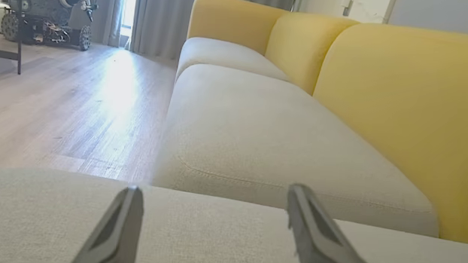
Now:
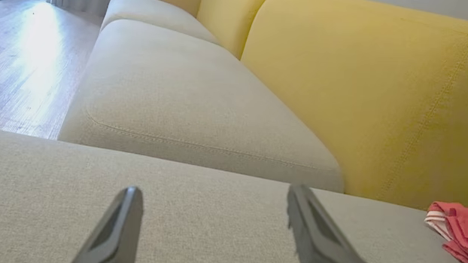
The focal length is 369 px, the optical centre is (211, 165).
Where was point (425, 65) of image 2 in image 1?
out of view
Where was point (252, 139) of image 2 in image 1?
[339, 180]
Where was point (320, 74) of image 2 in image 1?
[404, 111]
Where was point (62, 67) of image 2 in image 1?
[142, 109]
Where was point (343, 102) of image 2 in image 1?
[432, 140]
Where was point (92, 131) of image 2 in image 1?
[186, 176]
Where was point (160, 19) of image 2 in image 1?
[232, 61]
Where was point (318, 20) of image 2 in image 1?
[398, 56]
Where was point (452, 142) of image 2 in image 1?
out of view
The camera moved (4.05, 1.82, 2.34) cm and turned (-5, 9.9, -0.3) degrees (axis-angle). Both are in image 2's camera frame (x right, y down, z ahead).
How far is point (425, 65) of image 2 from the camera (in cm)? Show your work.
In image 1: out of view, so can't triangulate
Estimated depth ≈ 68.5 cm
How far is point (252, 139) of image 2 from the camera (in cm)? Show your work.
In image 1: (339, 180)
Lens distortion: small
Corrected for the turn = (339, 180) rotated by (5, -9.9, 0.3) degrees = (271, 148)
Disparity in x = 271 − 252 = 19 px
Pixels from centre = 271 − 211 = 60 px
Depth = (focal length × move right − pixels from centre × move ahead) ÷ disparity = (369 × 4.05 − 60 × 2.34) ÷ 19 = (1494.45 − 140.4) ÷ 19 = 1354.05 ÷ 19 = 71.3 cm
